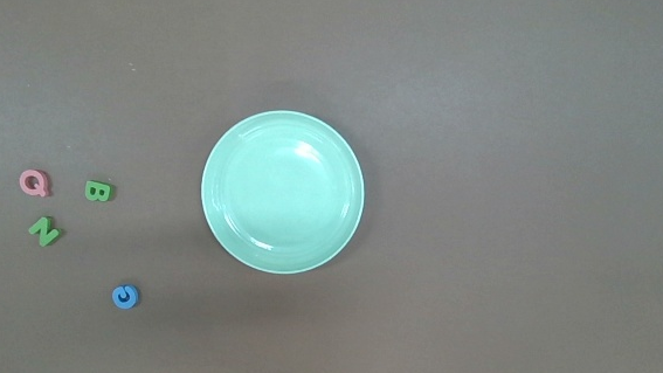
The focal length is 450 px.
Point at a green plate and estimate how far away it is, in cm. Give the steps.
Location: (282, 190)
Endpoints: (201, 192), (363, 192)
Size in pixels = 363 - 201 = 162 px
Actual size ≈ 19.7 cm
Distance = focal length * actual size / size in pixels = 450 * 19.7 / 162 = 54.7 cm
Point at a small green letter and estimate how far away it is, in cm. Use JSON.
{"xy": [97, 191], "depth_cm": 57.6}
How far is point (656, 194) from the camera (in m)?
0.565
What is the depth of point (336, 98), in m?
0.555
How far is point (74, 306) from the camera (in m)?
0.611
